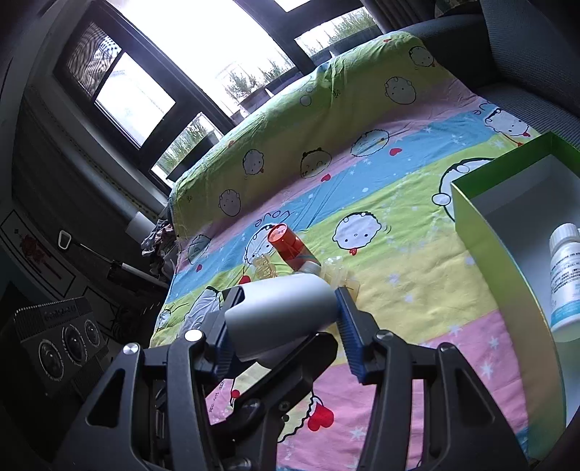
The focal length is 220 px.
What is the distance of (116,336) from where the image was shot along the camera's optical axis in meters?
1.594

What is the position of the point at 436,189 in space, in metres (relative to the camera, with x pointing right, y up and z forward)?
(0.204, 0.068, 0.261)

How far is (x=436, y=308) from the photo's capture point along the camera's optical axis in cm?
17.7

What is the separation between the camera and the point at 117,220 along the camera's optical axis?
1.165m

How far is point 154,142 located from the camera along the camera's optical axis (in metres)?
1.140

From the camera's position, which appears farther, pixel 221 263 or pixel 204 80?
pixel 204 80

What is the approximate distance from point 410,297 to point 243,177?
0.544 m

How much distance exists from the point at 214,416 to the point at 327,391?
187 mm

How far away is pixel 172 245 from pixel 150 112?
3.197ft

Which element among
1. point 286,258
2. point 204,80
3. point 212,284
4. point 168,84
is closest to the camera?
point 286,258

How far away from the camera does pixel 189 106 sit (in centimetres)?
100.8

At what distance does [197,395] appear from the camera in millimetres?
49

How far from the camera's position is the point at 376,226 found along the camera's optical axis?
0.299 metres

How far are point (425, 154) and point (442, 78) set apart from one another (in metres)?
0.285

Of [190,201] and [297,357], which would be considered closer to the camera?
[297,357]

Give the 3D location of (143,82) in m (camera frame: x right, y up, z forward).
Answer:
(-0.945, 0.988, 0.923)

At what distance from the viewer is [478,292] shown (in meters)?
0.152
